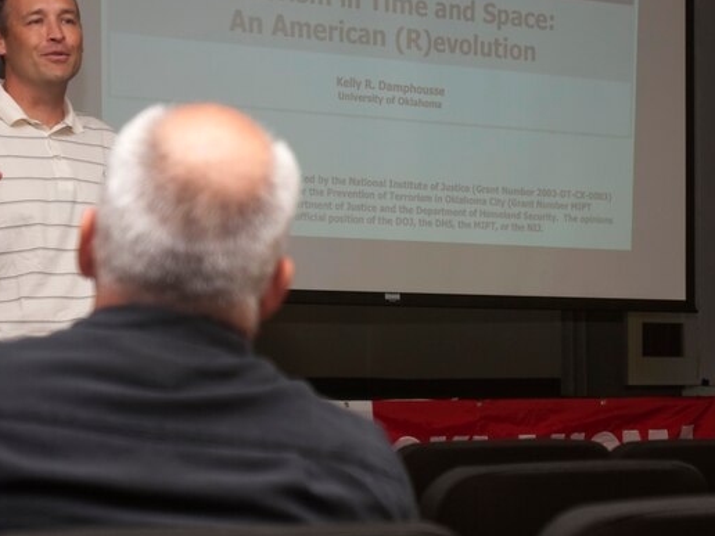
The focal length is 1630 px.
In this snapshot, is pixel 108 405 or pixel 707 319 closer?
pixel 108 405

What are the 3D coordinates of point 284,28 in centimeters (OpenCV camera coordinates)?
(-23, -75, 511)

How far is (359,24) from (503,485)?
3526 mm

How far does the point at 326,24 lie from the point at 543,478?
11.3ft

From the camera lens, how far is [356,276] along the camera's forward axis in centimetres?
518

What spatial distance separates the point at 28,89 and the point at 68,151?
0.17 m

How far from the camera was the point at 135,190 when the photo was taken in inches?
54.3

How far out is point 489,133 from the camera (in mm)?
5422

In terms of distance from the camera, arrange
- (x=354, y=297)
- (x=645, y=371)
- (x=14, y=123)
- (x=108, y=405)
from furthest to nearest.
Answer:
(x=645, y=371) > (x=354, y=297) > (x=14, y=123) > (x=108, y=405)

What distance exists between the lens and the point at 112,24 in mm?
4853

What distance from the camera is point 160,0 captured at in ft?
16.2

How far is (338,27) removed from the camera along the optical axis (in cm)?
520

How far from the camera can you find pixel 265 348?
8.71 m

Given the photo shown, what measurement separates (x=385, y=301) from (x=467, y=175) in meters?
0.52

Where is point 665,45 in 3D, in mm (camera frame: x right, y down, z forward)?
(1104, -801, 5768)

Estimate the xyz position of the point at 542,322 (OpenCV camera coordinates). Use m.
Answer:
(1.09, 0.32, 9.62)

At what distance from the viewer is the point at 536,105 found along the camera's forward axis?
5483 millimetres

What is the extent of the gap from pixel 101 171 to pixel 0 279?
0.34 meters

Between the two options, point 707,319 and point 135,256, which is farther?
point 707,319

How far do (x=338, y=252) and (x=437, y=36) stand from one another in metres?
0.81

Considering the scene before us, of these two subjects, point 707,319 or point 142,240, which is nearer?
point 142,240

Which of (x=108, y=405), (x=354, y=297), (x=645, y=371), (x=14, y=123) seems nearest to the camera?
(x=108, y=405)

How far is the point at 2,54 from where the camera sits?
3.70 metres
